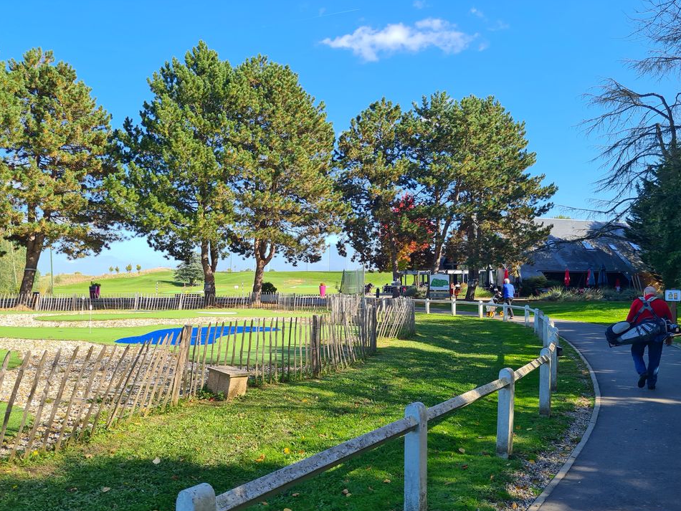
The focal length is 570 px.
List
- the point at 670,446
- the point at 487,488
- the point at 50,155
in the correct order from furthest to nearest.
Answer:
the point at 50,155 → the point at 670,446 → the point at 487,488

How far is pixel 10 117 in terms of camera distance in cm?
3278

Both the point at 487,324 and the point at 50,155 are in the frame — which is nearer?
the point at 487,324

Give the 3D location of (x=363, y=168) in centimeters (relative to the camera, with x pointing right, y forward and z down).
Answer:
(172, 4350, -658)

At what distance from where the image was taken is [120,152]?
38.8 metres

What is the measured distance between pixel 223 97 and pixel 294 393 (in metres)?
32.4

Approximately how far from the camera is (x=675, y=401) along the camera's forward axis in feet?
29.6

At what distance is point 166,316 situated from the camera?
2889 cm

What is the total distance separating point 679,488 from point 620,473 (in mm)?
543

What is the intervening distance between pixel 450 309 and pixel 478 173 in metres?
10.3

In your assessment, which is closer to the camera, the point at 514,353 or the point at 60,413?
the point at 60,413

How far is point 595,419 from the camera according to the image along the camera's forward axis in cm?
796

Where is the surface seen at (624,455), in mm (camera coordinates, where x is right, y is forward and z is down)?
(3154, 6288, 2219)

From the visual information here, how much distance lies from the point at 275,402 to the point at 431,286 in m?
36.6

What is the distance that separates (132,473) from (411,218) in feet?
122

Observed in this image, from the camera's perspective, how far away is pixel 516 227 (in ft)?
140

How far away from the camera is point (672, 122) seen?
26552 mm

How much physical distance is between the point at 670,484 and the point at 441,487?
85.9 inches

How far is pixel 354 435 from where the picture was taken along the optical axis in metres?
7.13

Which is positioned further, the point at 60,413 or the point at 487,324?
the point at 487,324

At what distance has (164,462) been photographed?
20.2 ft

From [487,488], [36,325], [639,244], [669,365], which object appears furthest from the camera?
[639,244]

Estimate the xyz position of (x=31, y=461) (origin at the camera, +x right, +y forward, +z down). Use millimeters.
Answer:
(-3301, 6115, 2201)
